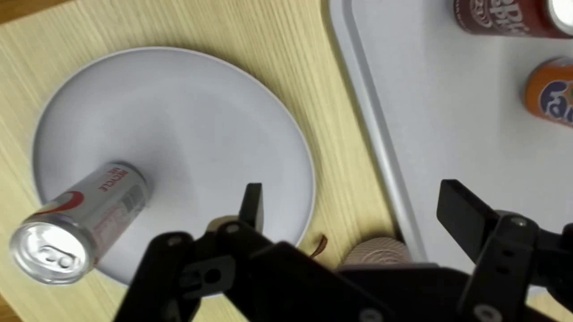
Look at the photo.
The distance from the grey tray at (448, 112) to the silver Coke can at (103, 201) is 312 mm.
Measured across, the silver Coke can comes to 56 mm.
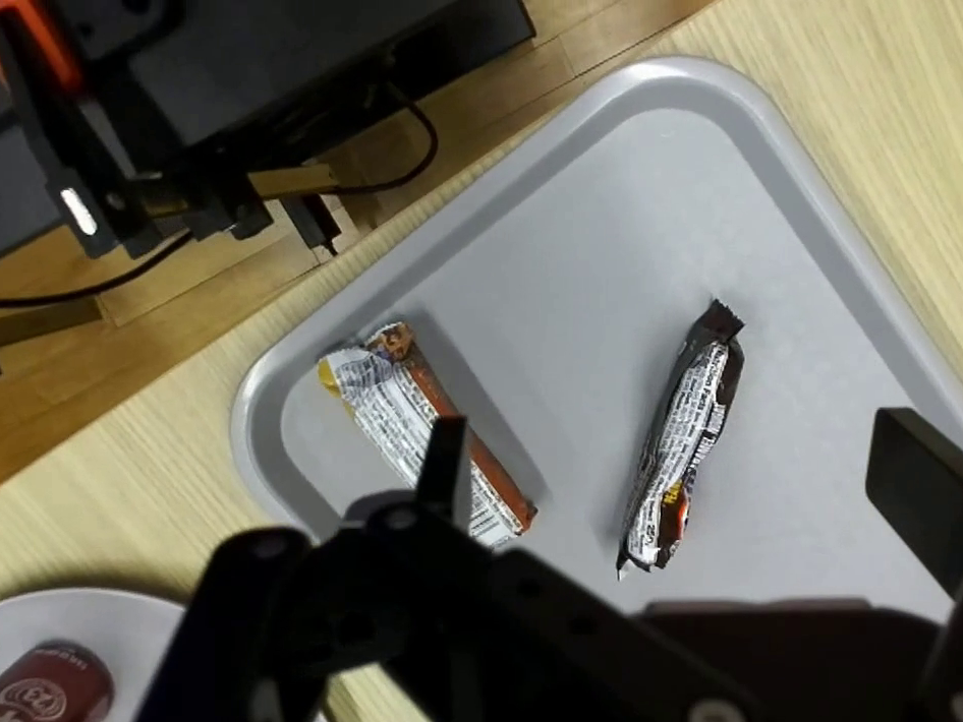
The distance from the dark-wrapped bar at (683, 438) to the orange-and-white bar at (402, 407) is 130 mm.
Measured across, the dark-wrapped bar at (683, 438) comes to 28 mm.
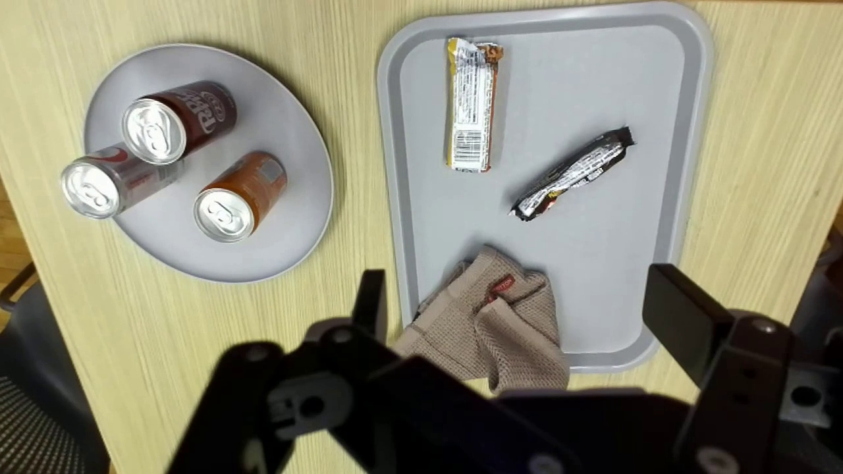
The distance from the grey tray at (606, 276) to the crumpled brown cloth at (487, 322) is 146 mm.
